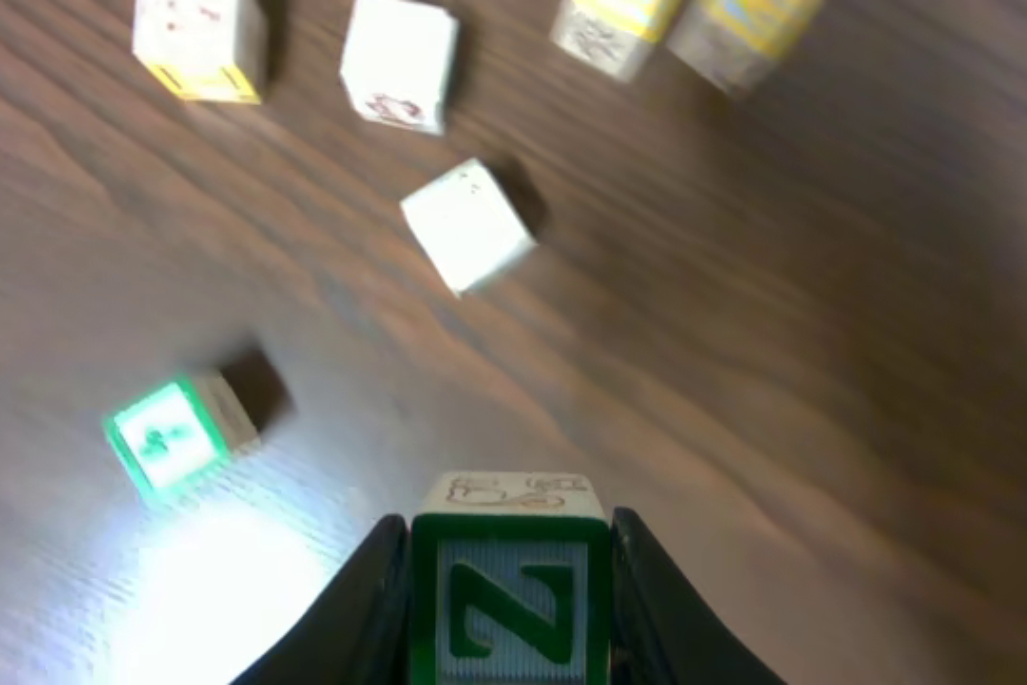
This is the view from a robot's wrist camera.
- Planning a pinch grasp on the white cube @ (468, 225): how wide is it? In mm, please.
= 32
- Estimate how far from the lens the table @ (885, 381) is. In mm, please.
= 236
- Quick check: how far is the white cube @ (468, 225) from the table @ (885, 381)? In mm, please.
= 171
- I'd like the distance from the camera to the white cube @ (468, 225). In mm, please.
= 198
